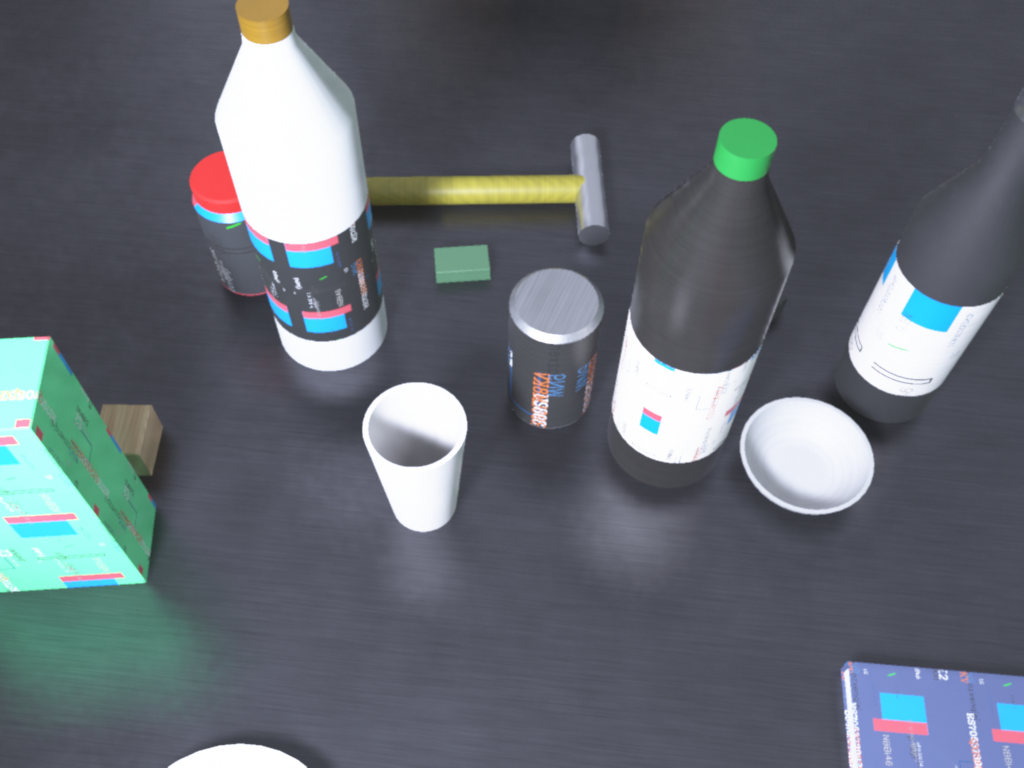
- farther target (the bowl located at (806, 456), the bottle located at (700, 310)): The bowl
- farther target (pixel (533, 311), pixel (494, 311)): Pixel (494, 311)
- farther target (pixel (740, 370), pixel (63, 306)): Pixel (63, 306)
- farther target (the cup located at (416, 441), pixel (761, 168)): The cup located at (416, 441)
